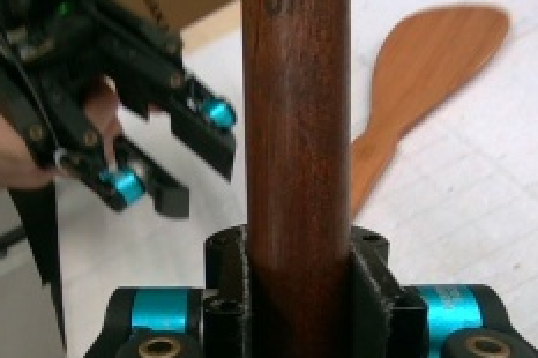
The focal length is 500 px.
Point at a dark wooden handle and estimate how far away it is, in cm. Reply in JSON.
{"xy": [296, 1], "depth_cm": 7.8}
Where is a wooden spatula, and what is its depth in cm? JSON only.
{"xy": [442, 45], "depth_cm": 31.8}
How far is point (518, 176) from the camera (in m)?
0.24
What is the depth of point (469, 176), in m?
0.25
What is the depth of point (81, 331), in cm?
28.7
